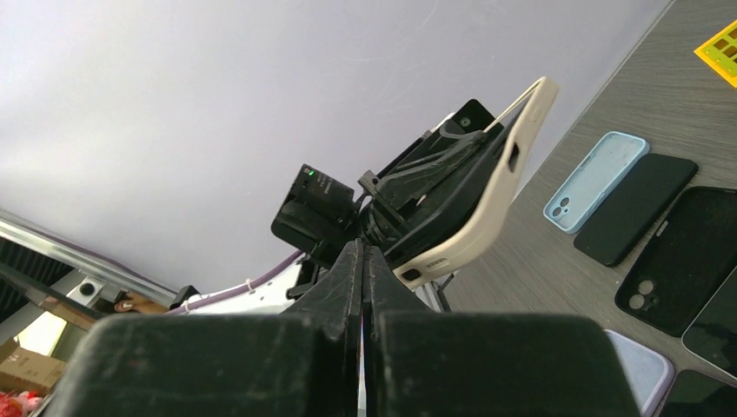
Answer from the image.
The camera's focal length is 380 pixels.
(1) How far are the pincers' tips from the black phone at x=702, y=397?
Solution: ~338 millimetres
(2) how much do we shift the wrist sideways to center the fingers on the lilac phone case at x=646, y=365
Solution: 261 millimetres to the right
(3) how far forward along the tool axis is the lilac phone case relative to the finger tips
Solution: ~27 millimetres
